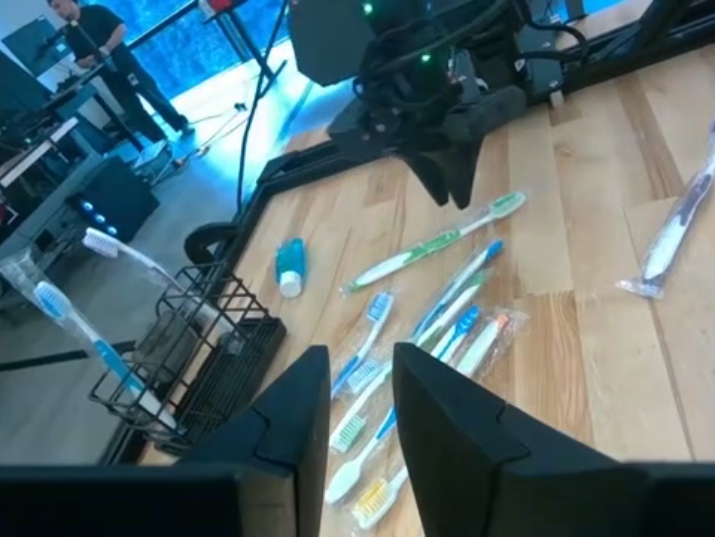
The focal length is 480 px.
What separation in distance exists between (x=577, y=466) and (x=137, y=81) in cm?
477.8

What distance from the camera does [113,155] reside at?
3.447m

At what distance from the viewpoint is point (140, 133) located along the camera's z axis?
4235 mm

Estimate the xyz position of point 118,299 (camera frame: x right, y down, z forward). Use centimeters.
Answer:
(-148.6, 18.9, 287.7)

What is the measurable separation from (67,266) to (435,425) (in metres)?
4.142

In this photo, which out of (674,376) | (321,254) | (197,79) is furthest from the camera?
(197,79)

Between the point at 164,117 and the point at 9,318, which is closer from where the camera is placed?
the point at 9,318

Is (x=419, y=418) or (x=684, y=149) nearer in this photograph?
(x=419, y=418)

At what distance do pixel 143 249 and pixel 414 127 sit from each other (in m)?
3.270

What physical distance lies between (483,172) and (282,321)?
26.8 centimetres

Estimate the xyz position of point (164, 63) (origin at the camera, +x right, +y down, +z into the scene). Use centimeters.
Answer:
(-201.9, -214.0, 488.8)

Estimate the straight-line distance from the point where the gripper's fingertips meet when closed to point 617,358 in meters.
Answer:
0.266

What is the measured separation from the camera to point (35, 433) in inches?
87.17

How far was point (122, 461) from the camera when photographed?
0.450 metres

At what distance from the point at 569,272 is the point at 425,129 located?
0.515 ft

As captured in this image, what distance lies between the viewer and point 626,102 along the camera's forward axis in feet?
1.638

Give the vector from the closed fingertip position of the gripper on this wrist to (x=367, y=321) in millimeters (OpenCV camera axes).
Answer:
(6, 29, 340)

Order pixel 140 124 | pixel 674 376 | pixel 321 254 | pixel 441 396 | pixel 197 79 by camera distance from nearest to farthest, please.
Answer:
pixel 441 396
pixel 674 376
pixel 321 254
pixel 140 124
pixel 197 79

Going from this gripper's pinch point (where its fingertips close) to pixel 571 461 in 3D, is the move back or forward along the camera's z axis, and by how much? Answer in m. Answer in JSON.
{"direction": "back", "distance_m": 0.049}

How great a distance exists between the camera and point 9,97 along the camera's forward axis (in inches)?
128.82

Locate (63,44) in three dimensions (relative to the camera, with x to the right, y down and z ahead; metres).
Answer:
(-2.283, -1.741, 3.555)

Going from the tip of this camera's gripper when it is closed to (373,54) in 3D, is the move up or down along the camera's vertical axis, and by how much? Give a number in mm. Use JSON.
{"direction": "up", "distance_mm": 167}

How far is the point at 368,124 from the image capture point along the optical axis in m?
0.372

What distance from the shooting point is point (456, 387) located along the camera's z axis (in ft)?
0.274

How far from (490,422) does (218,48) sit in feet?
17.618

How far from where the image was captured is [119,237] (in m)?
3.423

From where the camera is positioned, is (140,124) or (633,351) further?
(140,124)
